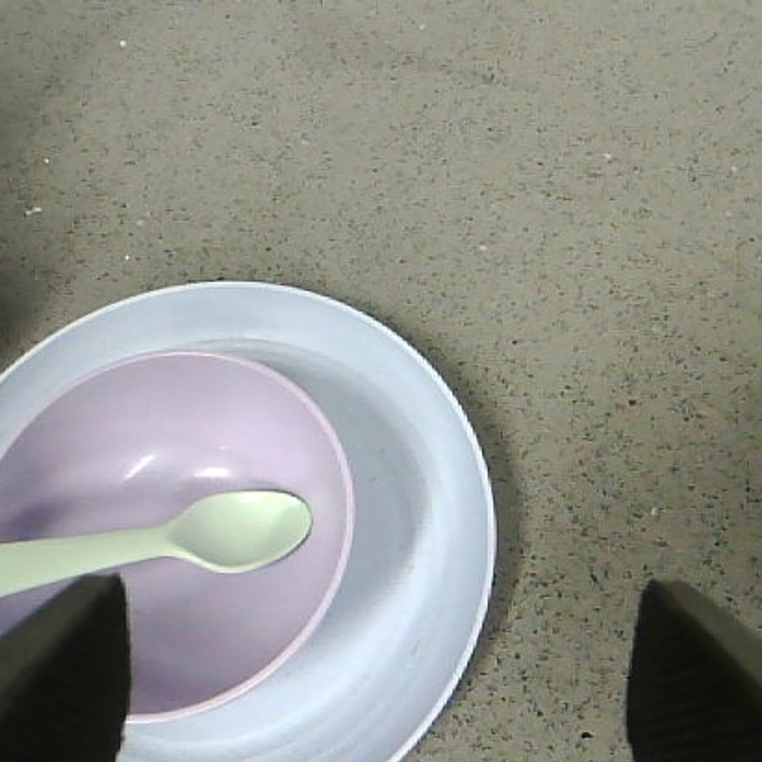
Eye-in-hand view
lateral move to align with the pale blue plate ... right by 1.4 centimeters
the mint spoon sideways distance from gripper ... left by 7.7 centimeters
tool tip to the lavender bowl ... 27.0 centimeters
